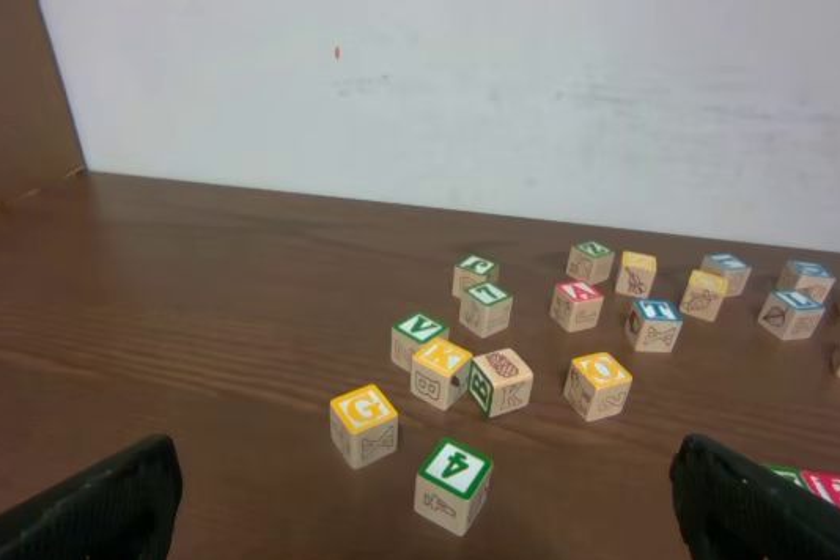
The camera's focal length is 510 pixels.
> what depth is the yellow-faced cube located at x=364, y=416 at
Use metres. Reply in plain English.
The yellow-faced cube located at x=364, y=416 lies at roughly 0.288 metres from the camera.
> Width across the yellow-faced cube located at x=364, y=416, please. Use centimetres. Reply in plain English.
A gripper closing on the yellow-faced cube located at x=364, y=416 needs an opening of about 3.9 centimetres.
